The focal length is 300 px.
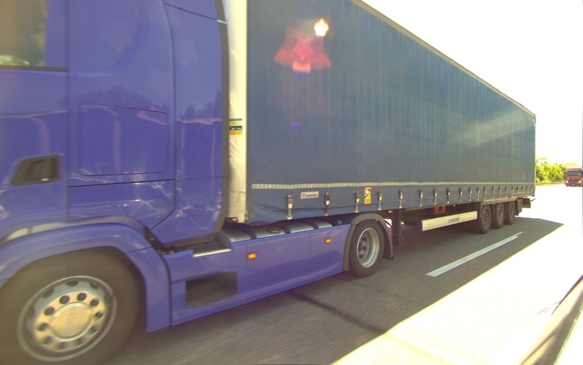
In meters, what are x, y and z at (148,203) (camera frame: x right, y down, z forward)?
(-1.19, 0.20, 2.58)

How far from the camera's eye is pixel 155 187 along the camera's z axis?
103 inches

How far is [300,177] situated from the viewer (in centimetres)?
363

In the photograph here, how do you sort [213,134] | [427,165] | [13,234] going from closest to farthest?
[13,234] < [213,134] < [427,165]

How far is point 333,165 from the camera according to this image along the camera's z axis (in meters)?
4.01

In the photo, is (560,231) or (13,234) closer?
(13,234)

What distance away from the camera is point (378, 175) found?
4.68m

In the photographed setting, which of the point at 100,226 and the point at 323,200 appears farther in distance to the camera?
the point at 323,200

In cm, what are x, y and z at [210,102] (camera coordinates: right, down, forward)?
(-75, -72, 293)

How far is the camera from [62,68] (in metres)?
2.10

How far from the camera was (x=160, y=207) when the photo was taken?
2621mm

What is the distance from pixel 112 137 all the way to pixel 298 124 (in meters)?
1.98

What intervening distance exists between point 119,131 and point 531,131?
44.6ft

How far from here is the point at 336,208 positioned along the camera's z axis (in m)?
4.09

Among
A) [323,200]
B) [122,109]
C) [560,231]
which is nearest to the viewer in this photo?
[122,109]

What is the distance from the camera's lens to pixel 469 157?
23.7 feet

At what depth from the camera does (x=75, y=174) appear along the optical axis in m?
2.26

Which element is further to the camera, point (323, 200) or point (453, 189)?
point (453, 189)

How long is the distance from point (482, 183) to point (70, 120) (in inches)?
335

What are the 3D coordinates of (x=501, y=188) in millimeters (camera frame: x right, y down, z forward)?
(6323, 254, 8893)

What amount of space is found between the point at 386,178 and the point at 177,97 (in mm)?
3421

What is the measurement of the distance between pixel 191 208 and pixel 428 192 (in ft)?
15.4

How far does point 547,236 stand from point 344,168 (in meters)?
6.98
